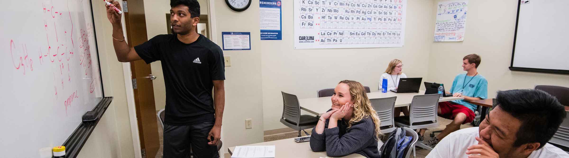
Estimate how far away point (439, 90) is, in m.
3.355
